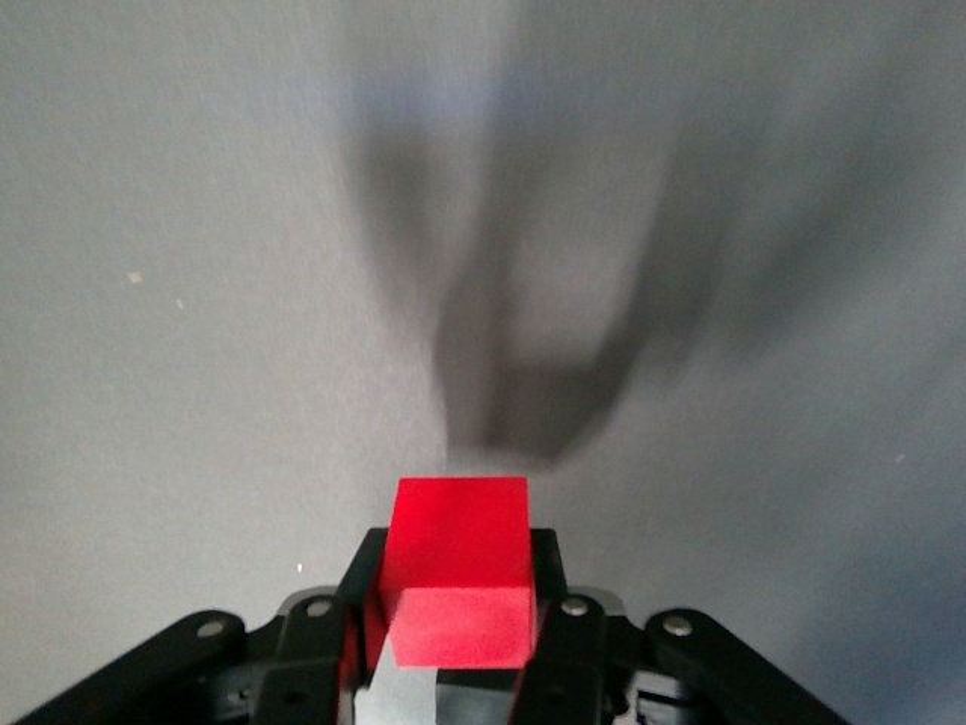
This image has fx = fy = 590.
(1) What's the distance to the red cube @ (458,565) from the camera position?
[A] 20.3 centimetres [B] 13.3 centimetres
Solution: B
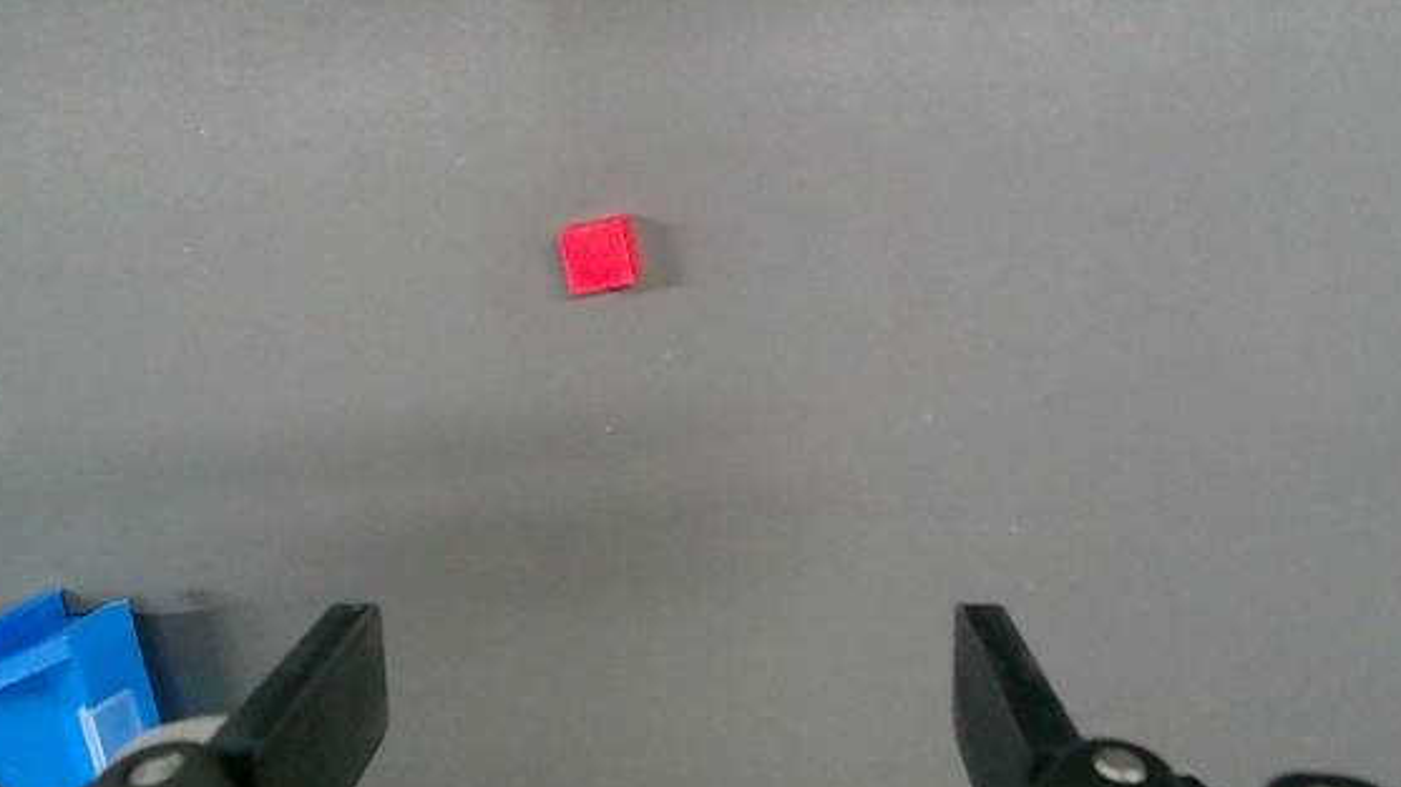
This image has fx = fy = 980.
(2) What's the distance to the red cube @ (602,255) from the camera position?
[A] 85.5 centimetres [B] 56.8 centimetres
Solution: B
